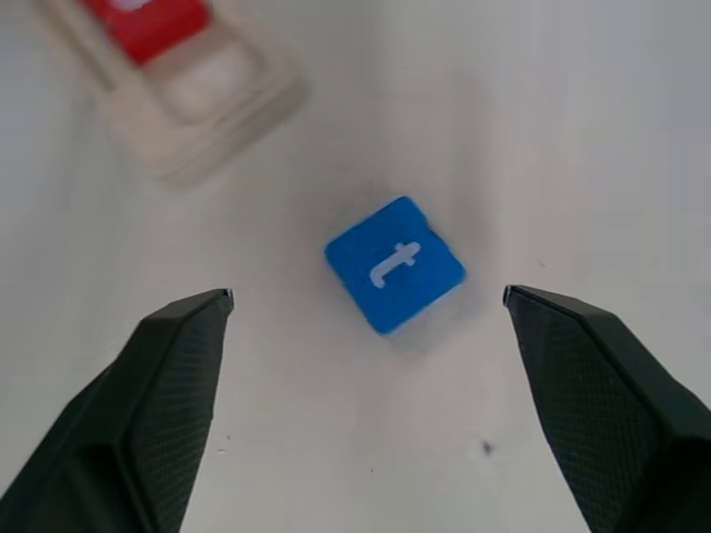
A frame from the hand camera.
nearer to lens (the surface at x=462, y=37 / the surface at x=617, y=351): The surface at x=617, y=351.
estimated depth of the surface at x=571, y=420: 3.0 inches.
far object the surface at x=123, y=73 vs the surface at x=137, y=362: The surface at x=123, y=73.
nearer of the surface at x=216, y=354 and the surface at x=107, y=106: The surface at x=216, y=354.
